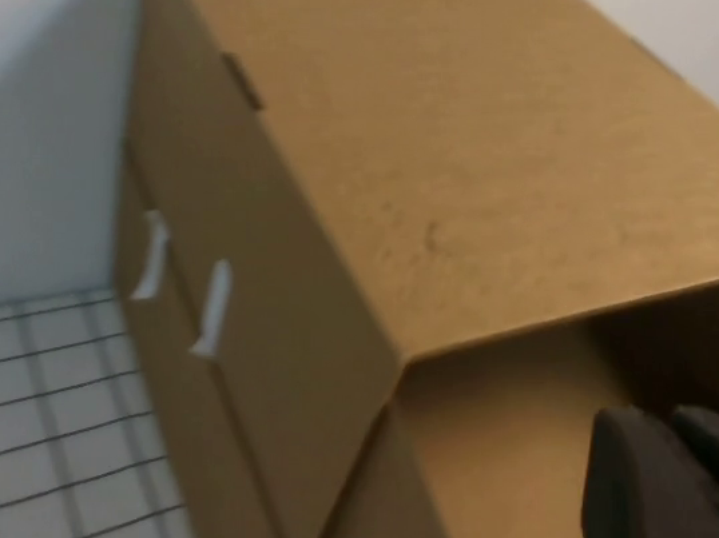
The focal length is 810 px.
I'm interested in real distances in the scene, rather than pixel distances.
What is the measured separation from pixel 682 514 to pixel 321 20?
380mm

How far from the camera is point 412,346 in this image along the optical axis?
0.266m

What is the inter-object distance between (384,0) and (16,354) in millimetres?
351

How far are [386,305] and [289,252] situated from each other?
0.065 metres

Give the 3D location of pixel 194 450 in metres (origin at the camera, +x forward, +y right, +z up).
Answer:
(0.478, -0.098, -0.108)

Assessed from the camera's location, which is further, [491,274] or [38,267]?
[38,267]

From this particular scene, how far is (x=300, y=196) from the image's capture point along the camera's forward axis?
31.7 centimetres

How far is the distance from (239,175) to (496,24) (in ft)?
0.641

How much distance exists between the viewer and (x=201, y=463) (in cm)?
46.6

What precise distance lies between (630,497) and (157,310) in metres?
0.459

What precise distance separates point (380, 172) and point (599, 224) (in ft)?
0.317

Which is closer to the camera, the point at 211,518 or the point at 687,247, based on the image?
the point at 687,247

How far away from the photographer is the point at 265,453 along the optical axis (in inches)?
14.60

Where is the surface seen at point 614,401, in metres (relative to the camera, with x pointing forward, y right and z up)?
(0.528, 0.165, -0.086)

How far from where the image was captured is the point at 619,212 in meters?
0.361

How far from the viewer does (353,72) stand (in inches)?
15.54

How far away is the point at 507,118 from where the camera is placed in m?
0.399

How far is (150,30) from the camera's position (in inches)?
18.44

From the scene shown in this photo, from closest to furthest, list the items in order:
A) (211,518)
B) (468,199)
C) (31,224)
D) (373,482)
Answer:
1. (373,482)
2. (468,199)
3. (211,518)
4. (31,224)

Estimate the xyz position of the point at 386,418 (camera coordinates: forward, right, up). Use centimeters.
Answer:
(27.5, 0.9, -5.1)

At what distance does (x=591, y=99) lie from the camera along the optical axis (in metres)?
0.435

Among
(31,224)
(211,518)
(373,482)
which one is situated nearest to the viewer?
(373,482)

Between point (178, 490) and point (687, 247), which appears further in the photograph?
point (178, 490)
